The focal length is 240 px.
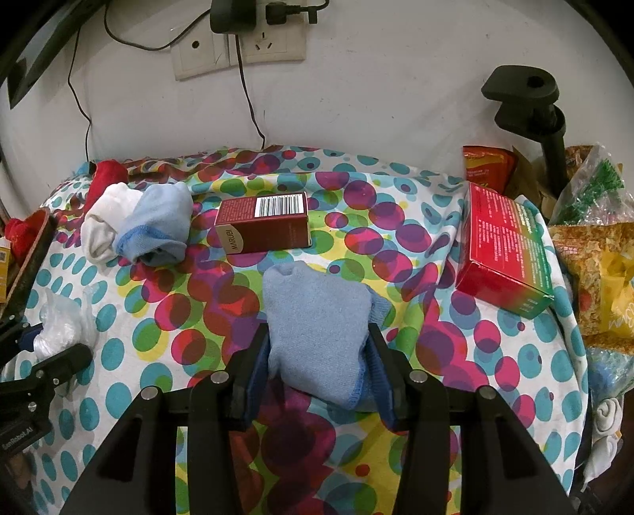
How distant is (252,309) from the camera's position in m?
0.140

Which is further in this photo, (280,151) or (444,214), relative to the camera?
(280,151)

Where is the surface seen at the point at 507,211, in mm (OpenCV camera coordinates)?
(158, -48, 153)

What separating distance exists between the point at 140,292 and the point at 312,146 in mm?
236

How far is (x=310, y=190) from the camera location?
19.8 centimetres

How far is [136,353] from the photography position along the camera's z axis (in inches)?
4.59

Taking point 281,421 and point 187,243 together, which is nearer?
point 281,421

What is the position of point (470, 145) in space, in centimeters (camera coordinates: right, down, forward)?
(17.6, -14.2, 21.3)

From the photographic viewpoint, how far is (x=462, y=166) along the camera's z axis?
23.7 centimetres

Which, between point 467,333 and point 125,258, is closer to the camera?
point 467,333

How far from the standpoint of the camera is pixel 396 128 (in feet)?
0.740

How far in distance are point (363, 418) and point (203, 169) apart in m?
0.264

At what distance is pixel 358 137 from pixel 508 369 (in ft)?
0.857

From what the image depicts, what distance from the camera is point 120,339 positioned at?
12.1 centimetres

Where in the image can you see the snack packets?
[594,269]

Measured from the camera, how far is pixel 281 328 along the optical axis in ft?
0.315

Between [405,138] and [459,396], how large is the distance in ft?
0.842

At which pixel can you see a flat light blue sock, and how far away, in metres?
(317,329), 0.095 metres

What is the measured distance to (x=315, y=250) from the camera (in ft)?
0.553

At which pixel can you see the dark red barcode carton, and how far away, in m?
[263, 226], 0.151 m
